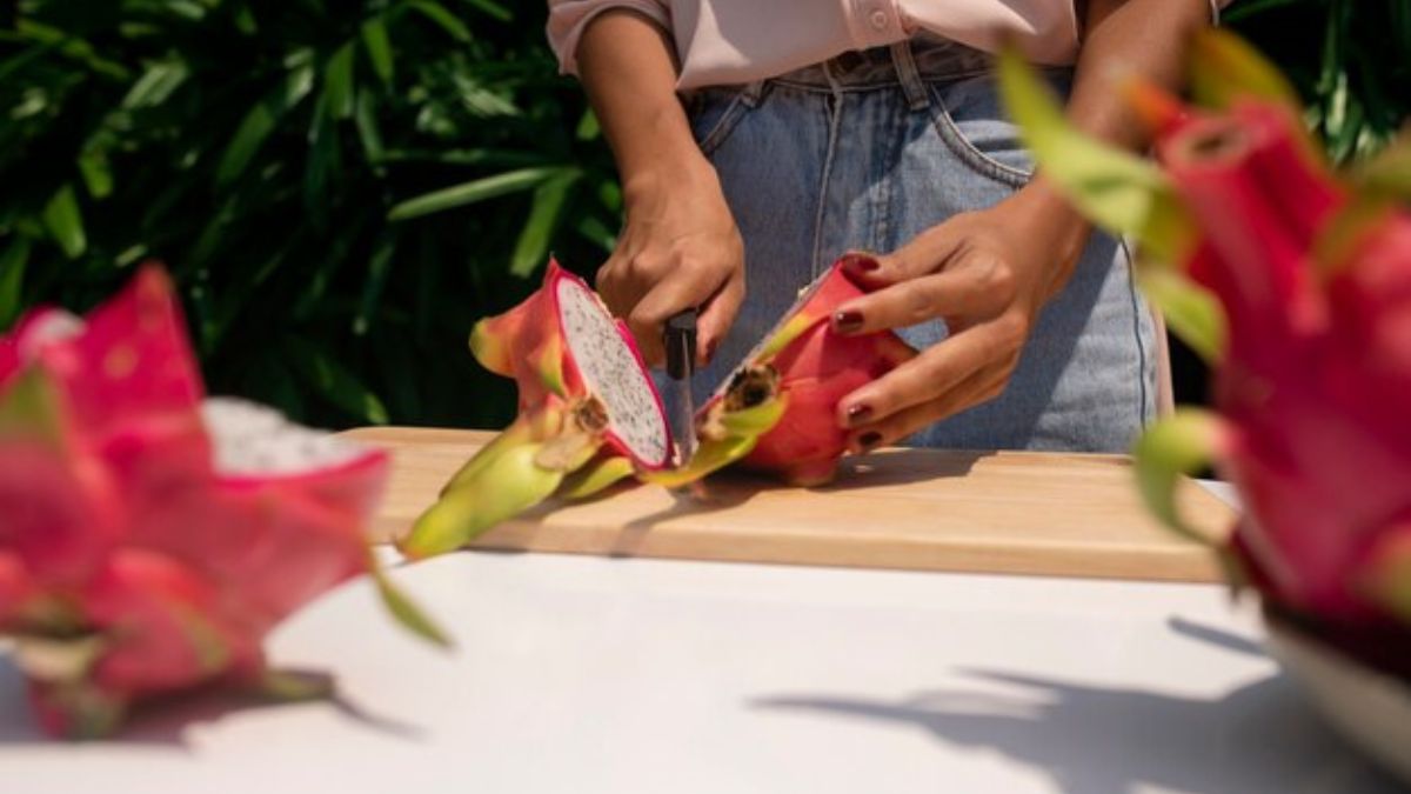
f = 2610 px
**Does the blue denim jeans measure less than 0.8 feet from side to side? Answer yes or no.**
No

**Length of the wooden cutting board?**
Roughly 1.2 feet

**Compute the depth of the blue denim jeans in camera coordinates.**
Roughly 4.9 feet

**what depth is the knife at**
Roughly 4.3 feet

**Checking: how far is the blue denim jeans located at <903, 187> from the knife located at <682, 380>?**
Roughly 0.8 feet

